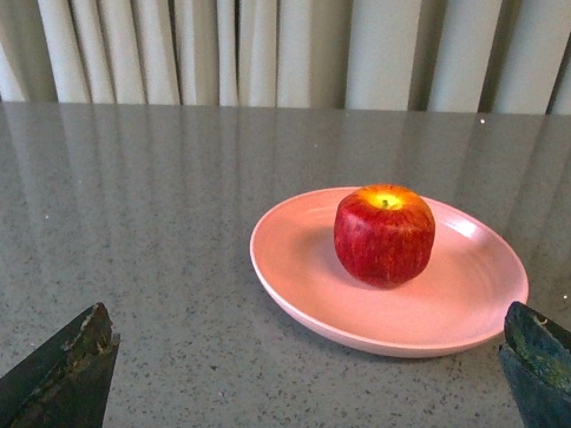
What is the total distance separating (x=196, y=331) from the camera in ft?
1.002

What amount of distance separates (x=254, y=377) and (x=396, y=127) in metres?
0.486

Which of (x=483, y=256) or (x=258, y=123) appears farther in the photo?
(x=258, y=123)

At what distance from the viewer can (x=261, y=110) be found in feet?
2.346

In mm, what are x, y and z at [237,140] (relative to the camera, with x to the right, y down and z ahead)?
(-62, -95, 608)

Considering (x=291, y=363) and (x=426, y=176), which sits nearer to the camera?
(x=291, y=363)

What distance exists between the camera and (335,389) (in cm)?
27.3

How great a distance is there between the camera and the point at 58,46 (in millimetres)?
662

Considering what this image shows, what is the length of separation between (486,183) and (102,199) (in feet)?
1.348

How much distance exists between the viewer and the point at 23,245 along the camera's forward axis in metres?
0.380

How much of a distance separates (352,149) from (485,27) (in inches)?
11.07

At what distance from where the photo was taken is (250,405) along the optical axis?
259 millimetres

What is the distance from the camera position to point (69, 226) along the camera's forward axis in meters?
0.409

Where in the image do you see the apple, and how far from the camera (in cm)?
(384,232), 31.5 cm

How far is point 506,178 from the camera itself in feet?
1.786

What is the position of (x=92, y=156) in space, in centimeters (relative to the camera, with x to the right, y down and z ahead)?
(-23.0, -6.9, 54.7)

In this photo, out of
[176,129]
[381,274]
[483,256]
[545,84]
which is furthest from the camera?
[545,84]

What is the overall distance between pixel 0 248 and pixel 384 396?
319mm
